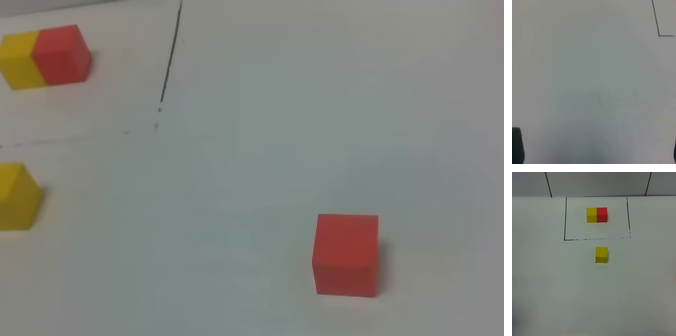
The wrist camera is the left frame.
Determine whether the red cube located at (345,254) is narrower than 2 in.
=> yes
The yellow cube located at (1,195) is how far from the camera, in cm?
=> roughly 46.7 cm
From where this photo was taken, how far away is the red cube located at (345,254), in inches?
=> roughly 14.6 in
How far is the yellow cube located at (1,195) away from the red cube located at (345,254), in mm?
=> roughly 275 mm
